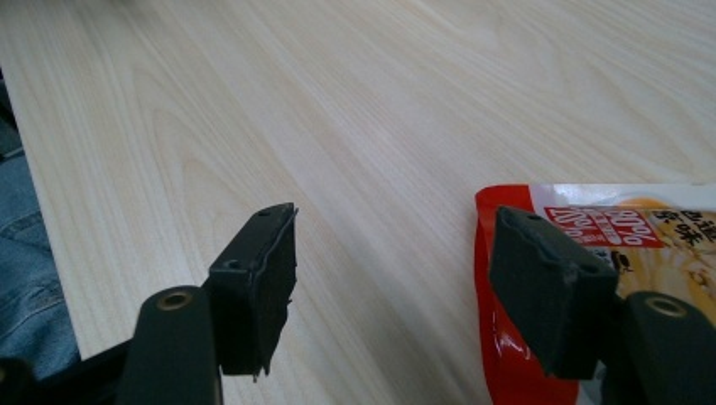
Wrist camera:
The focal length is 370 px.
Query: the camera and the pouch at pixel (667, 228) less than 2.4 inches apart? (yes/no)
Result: no
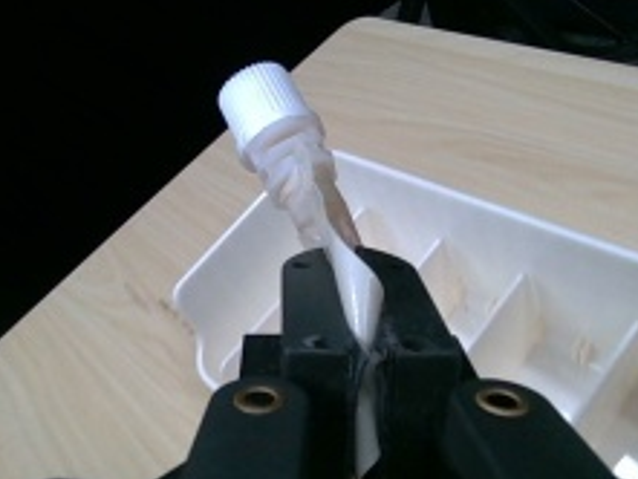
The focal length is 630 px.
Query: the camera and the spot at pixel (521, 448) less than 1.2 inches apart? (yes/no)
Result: no
